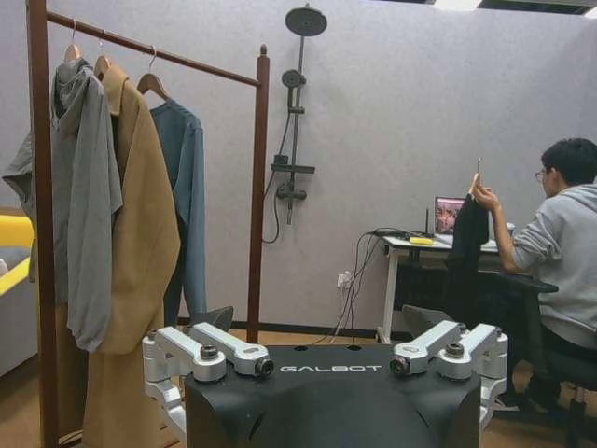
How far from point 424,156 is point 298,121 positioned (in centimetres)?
84.3

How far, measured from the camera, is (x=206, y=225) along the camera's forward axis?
2434 mm

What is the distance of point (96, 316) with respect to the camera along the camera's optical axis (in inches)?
32.81

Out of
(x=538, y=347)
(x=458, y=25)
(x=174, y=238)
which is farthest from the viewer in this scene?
(x=458, y=25)

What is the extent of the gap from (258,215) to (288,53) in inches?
51.93

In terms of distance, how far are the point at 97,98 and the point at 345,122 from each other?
1714mm

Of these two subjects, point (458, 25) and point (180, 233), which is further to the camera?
point (458, 25)

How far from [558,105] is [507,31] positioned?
573 mm

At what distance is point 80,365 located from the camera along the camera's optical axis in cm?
111.8

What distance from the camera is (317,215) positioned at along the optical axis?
242.2cm

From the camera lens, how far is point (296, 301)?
249.4 centimetres

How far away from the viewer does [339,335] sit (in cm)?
250.4

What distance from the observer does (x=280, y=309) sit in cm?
250.2

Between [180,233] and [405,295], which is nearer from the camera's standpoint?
[180,233]

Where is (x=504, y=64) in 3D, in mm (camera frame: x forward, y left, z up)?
(2298, -1286, 1038)

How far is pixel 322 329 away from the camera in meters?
2.512

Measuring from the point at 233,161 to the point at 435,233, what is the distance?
1338mm

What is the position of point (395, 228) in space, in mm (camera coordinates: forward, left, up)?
(2430, -625, 5)

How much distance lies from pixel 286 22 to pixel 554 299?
5.943 feet

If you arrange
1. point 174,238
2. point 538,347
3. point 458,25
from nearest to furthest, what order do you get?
point 174,238 → point 538,347 → point 458,25

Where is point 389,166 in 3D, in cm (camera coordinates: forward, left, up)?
(238.1, -57.6, 40.5)

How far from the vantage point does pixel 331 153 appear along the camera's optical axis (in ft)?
7.787

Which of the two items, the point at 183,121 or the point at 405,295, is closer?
the point at 183,121
